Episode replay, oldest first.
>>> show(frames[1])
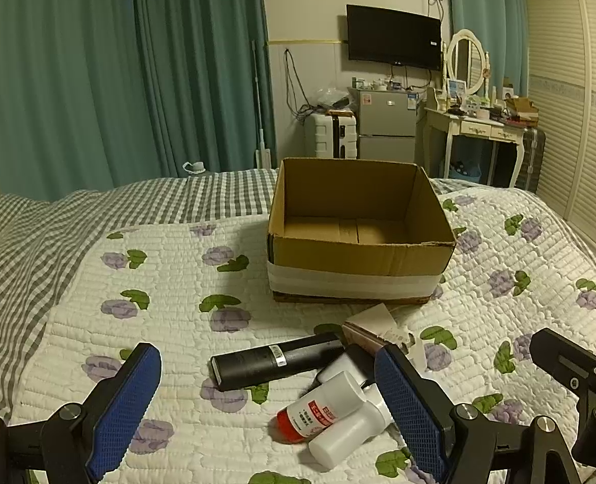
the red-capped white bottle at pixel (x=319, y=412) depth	23.7 centimeters
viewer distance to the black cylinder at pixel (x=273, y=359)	30.8 centimeters
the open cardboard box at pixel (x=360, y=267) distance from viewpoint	34.4 centimeters
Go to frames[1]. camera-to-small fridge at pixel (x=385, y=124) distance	187.8 centimeters
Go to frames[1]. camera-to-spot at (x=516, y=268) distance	38.4 centimeters
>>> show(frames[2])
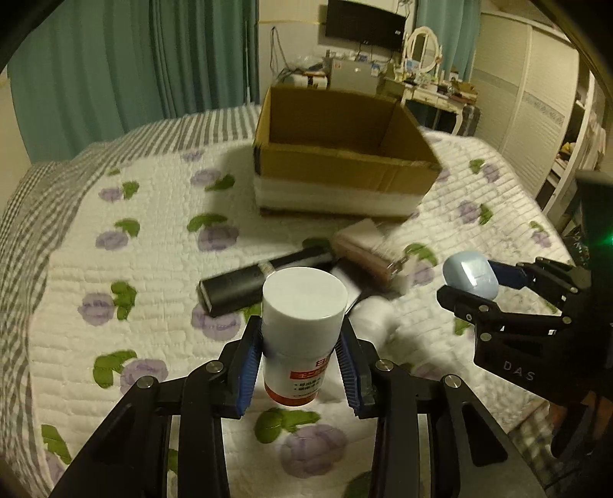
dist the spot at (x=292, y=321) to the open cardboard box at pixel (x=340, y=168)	19.0 centimeters
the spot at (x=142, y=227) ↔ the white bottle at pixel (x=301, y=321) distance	27.4 centimeters
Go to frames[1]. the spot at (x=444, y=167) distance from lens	199.8 centimeters
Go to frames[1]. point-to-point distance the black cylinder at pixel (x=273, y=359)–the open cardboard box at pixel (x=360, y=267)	13.7 centimeters
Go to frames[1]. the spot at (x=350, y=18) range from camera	176.5 centimeters
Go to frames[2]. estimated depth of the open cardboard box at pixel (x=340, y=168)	22.4 centimeters
